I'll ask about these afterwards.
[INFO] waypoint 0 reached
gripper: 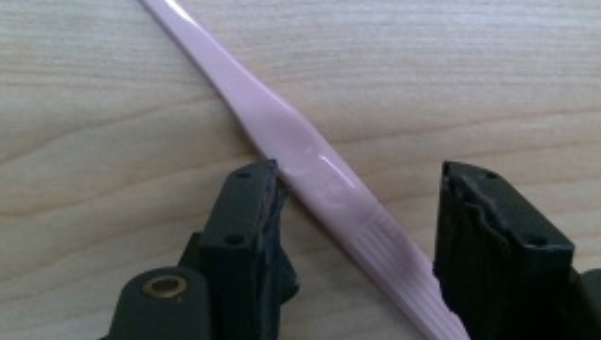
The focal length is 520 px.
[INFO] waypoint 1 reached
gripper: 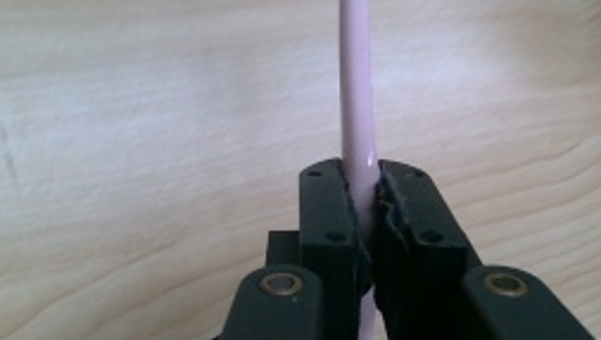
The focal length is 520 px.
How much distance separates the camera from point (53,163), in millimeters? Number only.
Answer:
159
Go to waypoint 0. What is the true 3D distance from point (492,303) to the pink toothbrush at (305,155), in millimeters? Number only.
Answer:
50
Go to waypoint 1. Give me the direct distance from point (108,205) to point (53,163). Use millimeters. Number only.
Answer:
21
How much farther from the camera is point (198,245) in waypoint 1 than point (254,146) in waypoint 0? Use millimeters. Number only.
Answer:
56
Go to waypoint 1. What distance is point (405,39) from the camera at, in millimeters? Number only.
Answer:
193
